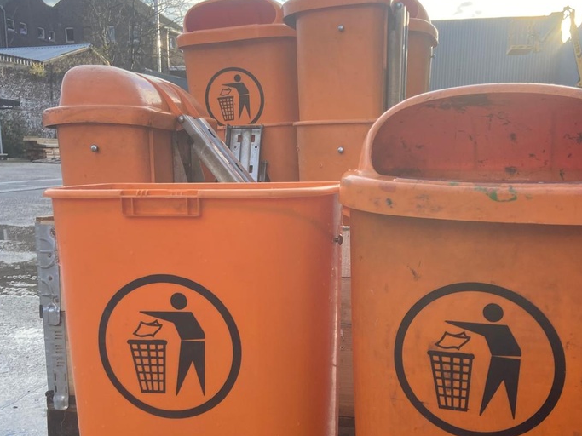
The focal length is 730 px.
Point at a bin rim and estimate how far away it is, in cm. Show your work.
Pixel: (196, 190)
Opposite edges: (44, 192), (337, 190)
Span in pixels = sqrt((337 - 44)^2 + (192 - 190)^2) = 293 px
True span ≈ 38.3 cm
Depth = focal length * true span / span in pixels = 730 * 38.3 / 293 = 95.4 cm
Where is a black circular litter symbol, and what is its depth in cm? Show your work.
Pixel: (462, 376)
Opposite edges: (404, 317), (556, 402)
Span in pixels = sqrt((556 - 404)^2 + (402 - 317)^2) = 174 px
True span ≈ 21.6 cm
Depth = focal length * true span / span in pixels = 730 * 21.6 / 174 = 90.6 cm
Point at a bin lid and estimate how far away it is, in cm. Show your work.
Pixel: (118, 99)
Opposite edges: (46, 109), (198, 104)
Span in pixels = sqrt((198 - 46)^2 + (109 - 104)^2) = 152 px
True span ≈ 33.9 cm
Depth = focal length * true span / span in pixels = 730 * 33.9 / 152 = 162.8 cm
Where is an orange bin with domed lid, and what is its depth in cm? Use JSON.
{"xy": [339, 65], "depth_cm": 190.4}
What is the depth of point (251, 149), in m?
2.102
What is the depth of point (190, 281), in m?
0.963
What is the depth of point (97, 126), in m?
1.621
